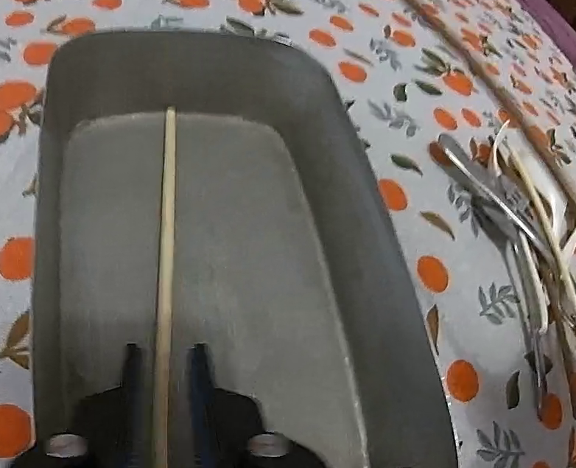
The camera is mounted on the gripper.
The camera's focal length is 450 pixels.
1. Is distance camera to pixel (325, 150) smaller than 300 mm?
yes
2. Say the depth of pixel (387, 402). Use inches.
6.4 in
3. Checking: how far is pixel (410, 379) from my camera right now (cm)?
15.1 cm
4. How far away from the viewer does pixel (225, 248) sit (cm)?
19.4 cm
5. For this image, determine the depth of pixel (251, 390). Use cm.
16.7 cm
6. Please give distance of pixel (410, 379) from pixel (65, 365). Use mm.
125 mm
